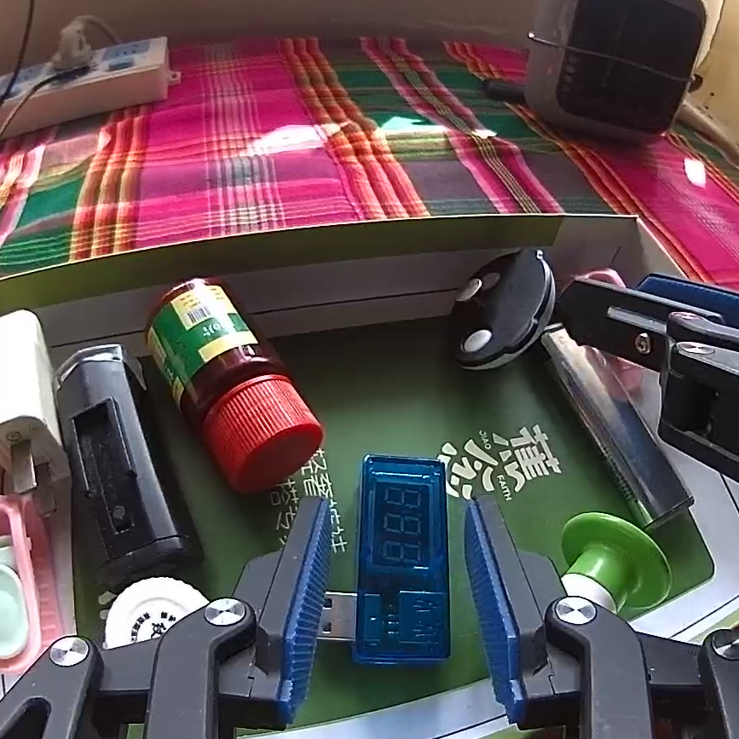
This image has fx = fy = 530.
Which one is more distant from the lens: the translucent blue USB meter or the shallow green-floored cardboard tray? -> shallow green-floored cardboard tray
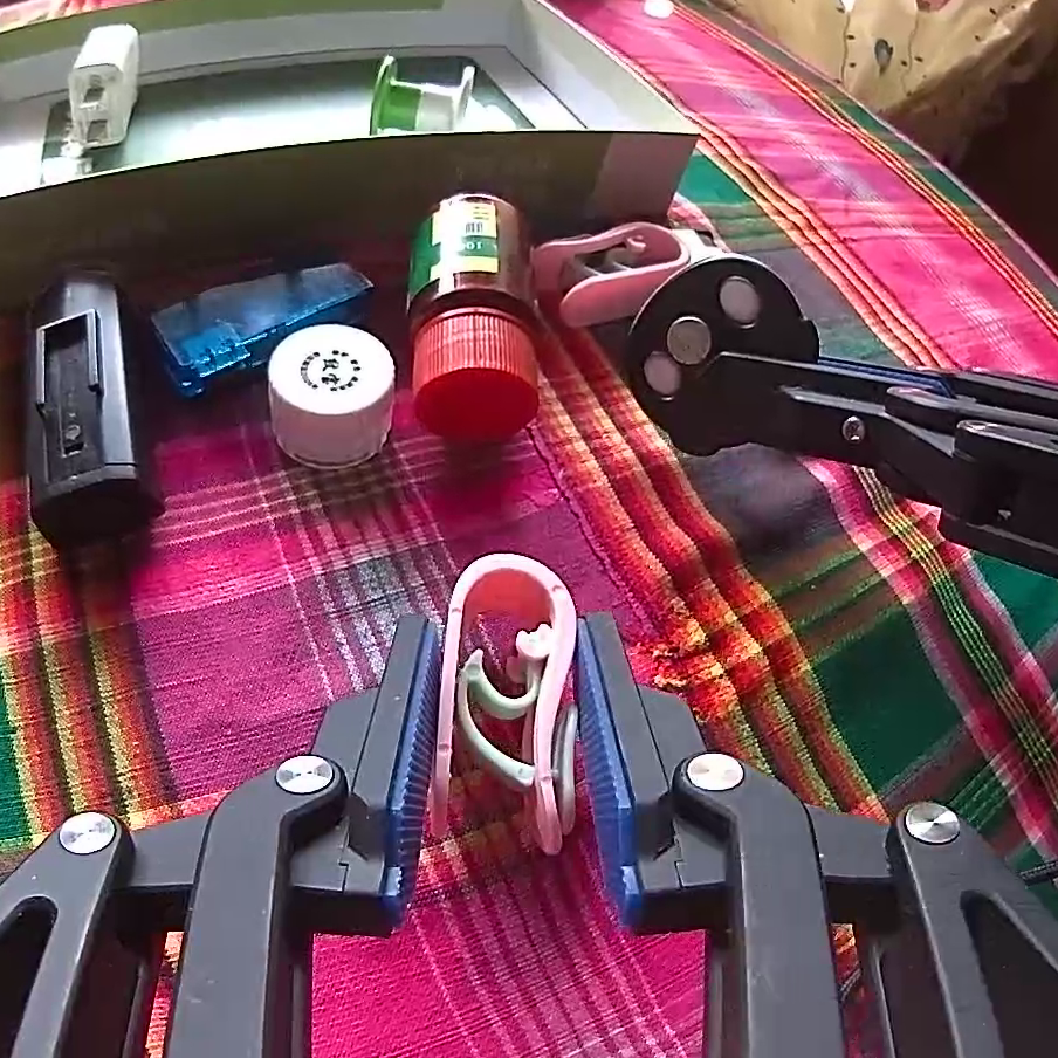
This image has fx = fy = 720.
Which one is more distant from the lens: the green spool or the shallow green box? -> green spool
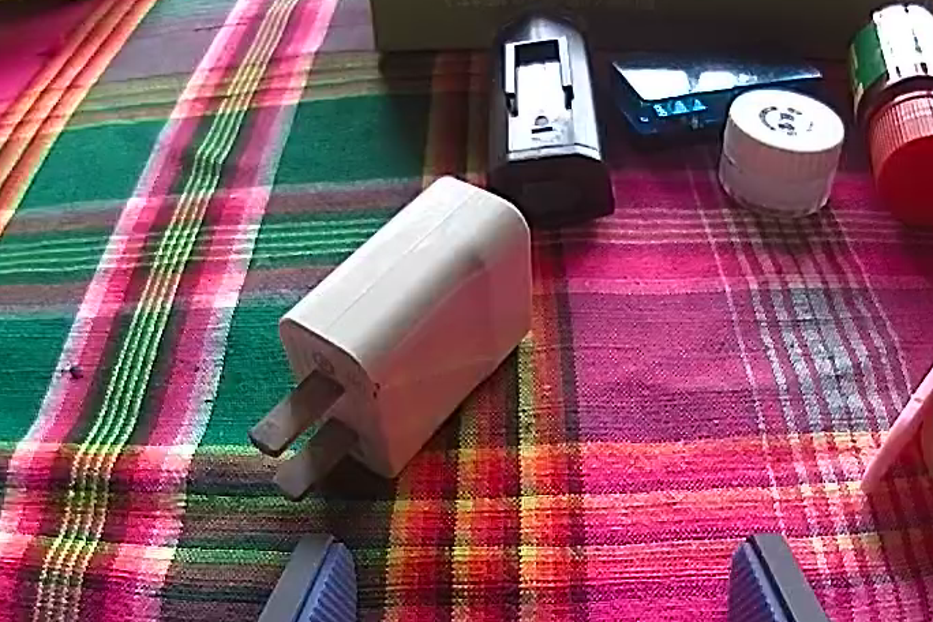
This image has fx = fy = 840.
Which one is more distant from the lens: the black battery pack or the white usb wall charger? -> black battery pack
